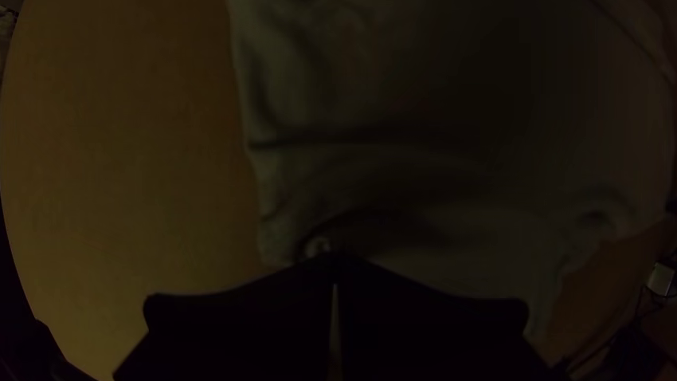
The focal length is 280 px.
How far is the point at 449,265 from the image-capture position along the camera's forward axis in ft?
0.427

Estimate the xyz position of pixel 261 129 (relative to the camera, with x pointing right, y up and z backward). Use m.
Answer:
(-0.037, 0.030, -0.129)

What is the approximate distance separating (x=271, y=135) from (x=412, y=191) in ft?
0.238

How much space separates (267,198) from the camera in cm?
13.4

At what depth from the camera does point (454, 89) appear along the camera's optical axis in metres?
0.134

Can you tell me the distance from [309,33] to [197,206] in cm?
10.7

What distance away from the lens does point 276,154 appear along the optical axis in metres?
0.131

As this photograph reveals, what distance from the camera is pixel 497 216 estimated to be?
0.133 m

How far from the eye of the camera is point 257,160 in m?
0.131

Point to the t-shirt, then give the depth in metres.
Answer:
[448, 127], 0.132 metres

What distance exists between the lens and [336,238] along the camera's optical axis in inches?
4.93

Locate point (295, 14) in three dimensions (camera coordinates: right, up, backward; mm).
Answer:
(-22, 90, -120)

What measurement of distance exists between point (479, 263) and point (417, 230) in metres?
0.044

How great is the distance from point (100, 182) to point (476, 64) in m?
0.237

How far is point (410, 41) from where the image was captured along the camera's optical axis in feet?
0.419
